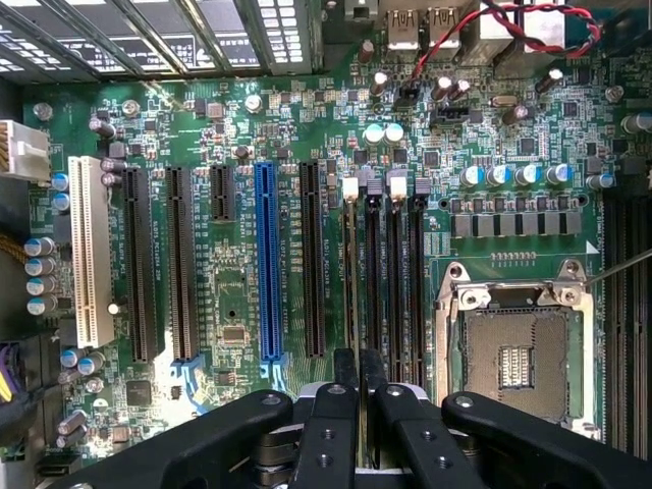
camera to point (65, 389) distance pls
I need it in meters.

0.194 m

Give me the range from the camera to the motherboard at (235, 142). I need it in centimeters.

19.1 cm

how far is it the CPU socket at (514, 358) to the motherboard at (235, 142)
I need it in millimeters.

170 mm

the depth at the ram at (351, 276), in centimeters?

18.8 cm

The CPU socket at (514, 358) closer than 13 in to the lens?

yes

